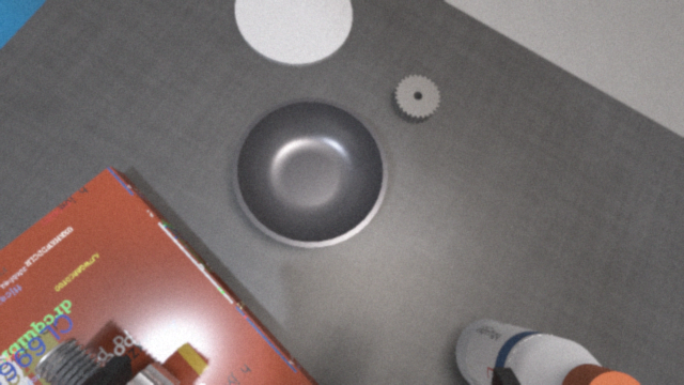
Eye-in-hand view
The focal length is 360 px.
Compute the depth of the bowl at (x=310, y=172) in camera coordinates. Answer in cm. 24.8 cm
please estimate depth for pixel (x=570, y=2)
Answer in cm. 121.9 cm
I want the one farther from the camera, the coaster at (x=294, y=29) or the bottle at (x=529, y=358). the coaster
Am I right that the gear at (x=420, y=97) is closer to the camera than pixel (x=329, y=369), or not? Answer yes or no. no
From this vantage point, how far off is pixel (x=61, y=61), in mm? 250 mm
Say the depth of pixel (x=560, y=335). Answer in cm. 24.7 cm
